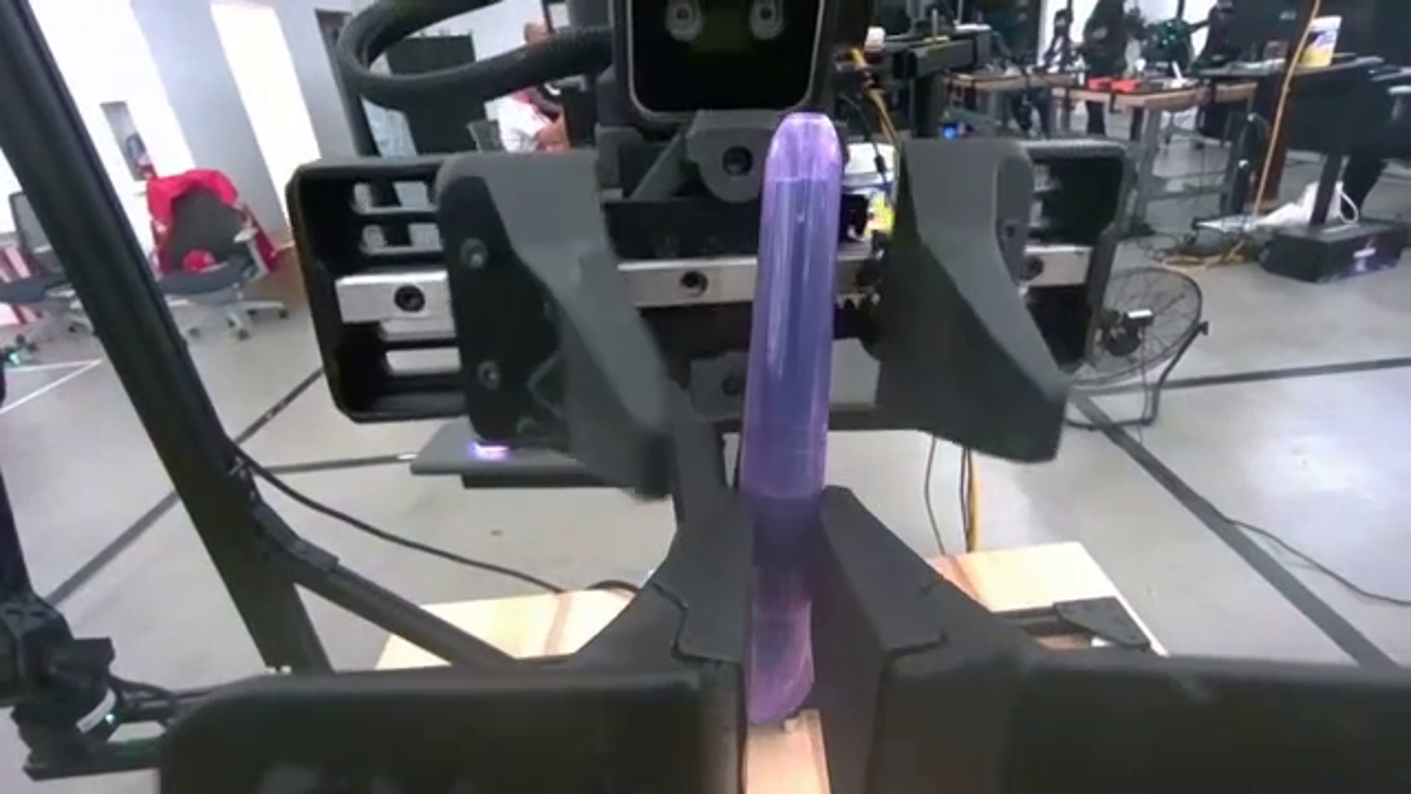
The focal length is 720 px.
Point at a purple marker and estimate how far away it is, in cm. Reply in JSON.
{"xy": [796, 283], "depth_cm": 9.8}
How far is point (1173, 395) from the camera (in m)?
2.750
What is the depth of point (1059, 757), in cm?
3.8
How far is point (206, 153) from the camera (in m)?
4.963
